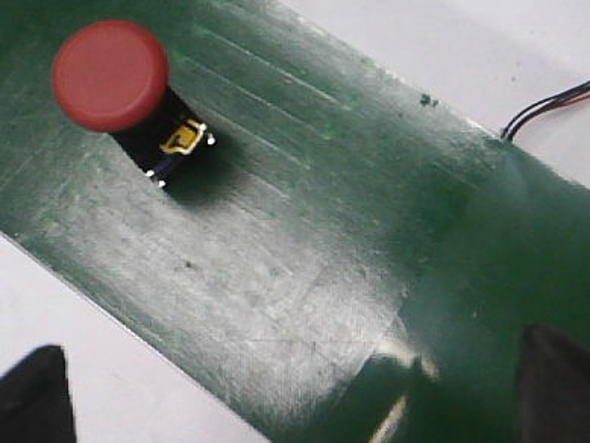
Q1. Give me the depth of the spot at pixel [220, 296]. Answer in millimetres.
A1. 290 mm

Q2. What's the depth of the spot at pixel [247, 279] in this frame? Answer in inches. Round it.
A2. 11 in

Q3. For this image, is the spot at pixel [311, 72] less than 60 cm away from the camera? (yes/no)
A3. yes

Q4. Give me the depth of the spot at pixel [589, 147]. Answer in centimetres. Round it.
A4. 36 cm

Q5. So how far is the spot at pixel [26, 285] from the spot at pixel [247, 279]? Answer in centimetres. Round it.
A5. 14 cm

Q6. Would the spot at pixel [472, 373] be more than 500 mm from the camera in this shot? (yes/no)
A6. no

